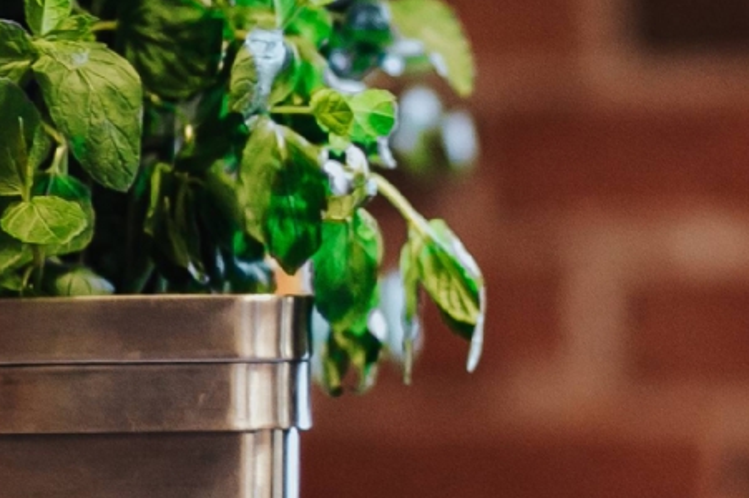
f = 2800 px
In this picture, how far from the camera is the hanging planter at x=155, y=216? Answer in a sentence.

It's 0.861 m away.

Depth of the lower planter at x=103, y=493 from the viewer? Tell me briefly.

Estimated at 0.834 m.

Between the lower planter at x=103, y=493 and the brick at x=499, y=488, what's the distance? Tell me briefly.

0.542 m

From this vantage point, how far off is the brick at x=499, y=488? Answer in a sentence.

The depth is 1.354 m.

